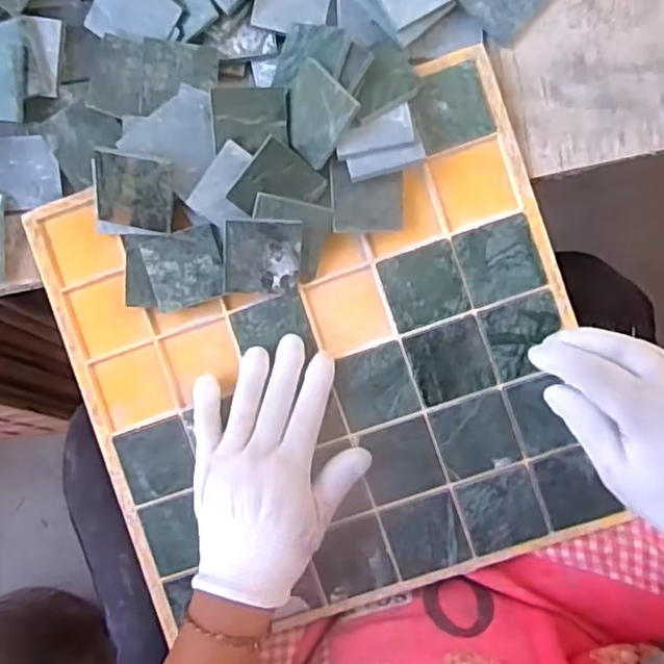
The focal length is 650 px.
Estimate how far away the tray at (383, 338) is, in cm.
44.1
